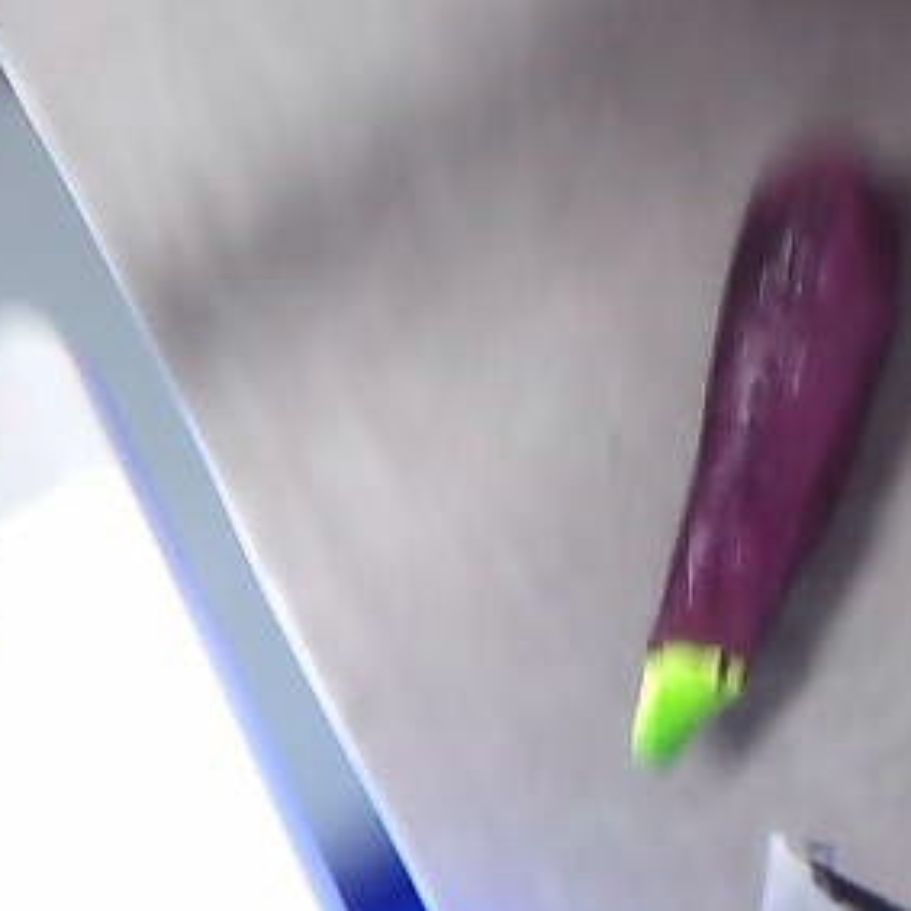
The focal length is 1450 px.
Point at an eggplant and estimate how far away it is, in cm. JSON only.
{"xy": [809, 310], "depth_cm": 36.7}
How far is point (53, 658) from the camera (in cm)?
48.9
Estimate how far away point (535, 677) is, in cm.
41.4
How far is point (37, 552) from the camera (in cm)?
50.3
